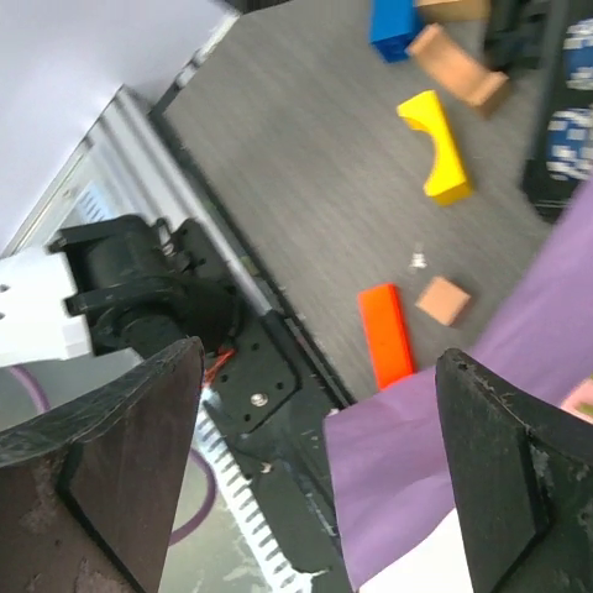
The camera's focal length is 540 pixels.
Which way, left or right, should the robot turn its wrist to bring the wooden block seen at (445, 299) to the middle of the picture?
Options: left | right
right
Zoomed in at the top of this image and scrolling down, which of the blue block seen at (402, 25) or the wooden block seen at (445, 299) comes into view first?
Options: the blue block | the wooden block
the blue block
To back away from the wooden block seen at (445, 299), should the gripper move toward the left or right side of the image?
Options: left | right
left
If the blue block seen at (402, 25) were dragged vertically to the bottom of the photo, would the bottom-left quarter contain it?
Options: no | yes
no
